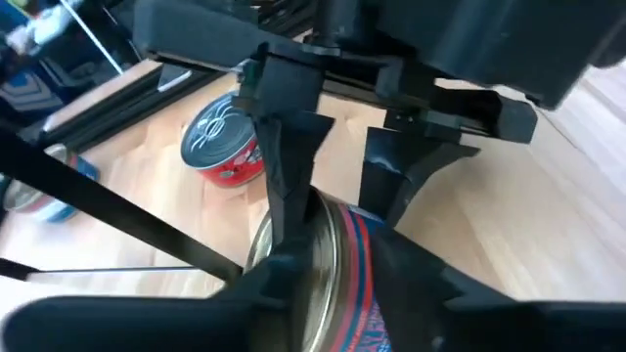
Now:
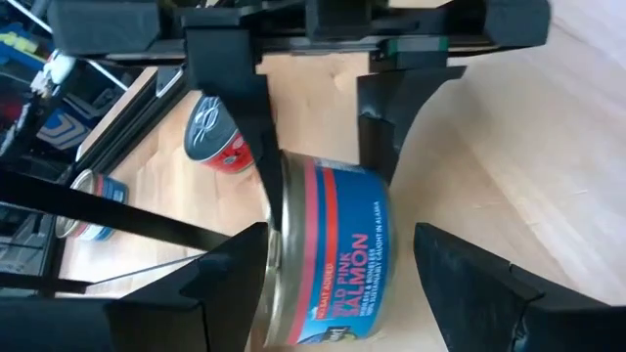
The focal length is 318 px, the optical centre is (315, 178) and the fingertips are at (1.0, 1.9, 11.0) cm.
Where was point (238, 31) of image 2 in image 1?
[310, 69]
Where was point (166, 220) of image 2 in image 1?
[157, 221]
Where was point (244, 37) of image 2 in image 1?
[315, 76]
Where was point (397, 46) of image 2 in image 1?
[427, 116]
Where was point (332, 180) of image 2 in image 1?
[364, 228]
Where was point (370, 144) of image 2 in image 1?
[383, 193]
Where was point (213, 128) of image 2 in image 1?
[216, 138]
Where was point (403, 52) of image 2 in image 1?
[432, 123]
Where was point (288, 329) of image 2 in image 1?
out of view
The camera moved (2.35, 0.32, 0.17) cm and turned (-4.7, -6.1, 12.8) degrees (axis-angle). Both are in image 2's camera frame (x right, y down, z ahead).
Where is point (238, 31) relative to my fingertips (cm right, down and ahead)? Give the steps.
Same point in image 1: (310, 69)
Lens distortion: small
With the camera's turn undone = (310, 69) rotated by (4.7, 6.1, -12.8) degrees = (316, 39)
Shift in x = 316 − 238 = 78 px
Pixels from centre = 316 − 315 = 1 px
Depth = (focal length × move right − pixels from centre × move ahead) ÷ shift = (318 × 2.35 − 1 × 0.17) ÷ 78 = (747.3 − 0.17) ÷ 78 = 747.13 ÷ 78 = 9.6 cm
Right of the camera = (x − centre x) × depth ÷ focal length = (238 − 315) × 9.6 ÷ 318 = -2.3 cm
Down from the camera = (y − centre y) × depth ÷ focal length = (31 − 178) × 9.6 ÷ 318 = -4.4 cm
From the fingertips = (right, down, depth) − fingertips = (-2.3, -4.4, 9.6) − (1.0, 1.9, 11.0) = (-3.3, -6.3, -1.4) cm
Would closing now pinch that exact spot? no
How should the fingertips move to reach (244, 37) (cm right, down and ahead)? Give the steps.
Same point in image 1: (315, 76)
Lens distortion: small
With the camera's turn undone = (315, 76) rotated by (4.7, 6.1, -12.8) degrees = (323, 45)
Shift in x = 323 − 244 = 79 px
Pixels from centre = 323 − 315 = 8 px
Depth = (focal length × move right − pixels from centre × move ahead) ÷ shift = (318 × 2.35 − 8 × 0.17) ÷ 79 = (747.3 − 1.36) ÷ 79 = 745.94 ÷ 79 = 9.4 cm
Right of the camera = (x − centre x) × depth ÷ focal length = (244 − 315) × 9.4 ÷ 318 = -2.1 cm
Down from the camera = (y − centre y) × depth ÷ focal length = (37 − 178) × 9.4 ÷ 318 = -4.2 cm
From the fingertips = (right, down, depth) − fingertips = (-2.1, -4.2, 9.4) − (1.0, 1.9, 11.0) = (-3.1, -6.1, -1.6) cm
Would closing now pinch that exact spot? no
